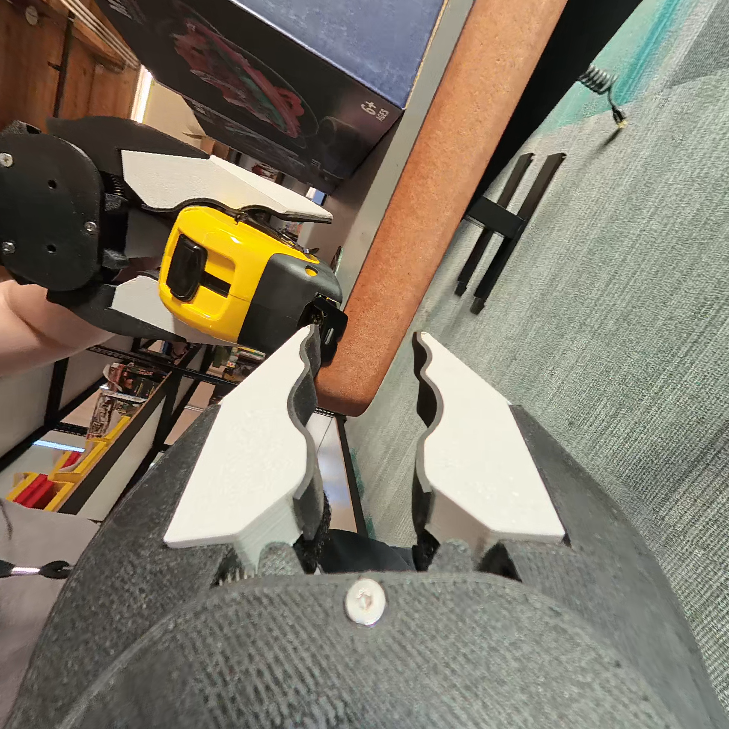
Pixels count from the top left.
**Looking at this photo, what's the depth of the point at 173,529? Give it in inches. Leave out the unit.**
2.6

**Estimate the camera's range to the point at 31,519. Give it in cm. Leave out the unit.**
36.2

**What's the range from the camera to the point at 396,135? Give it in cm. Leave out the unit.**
16.7

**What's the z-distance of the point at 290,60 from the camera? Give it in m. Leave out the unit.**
0.166

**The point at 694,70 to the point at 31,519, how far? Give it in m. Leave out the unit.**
1.561

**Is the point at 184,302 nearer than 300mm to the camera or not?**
Yes.

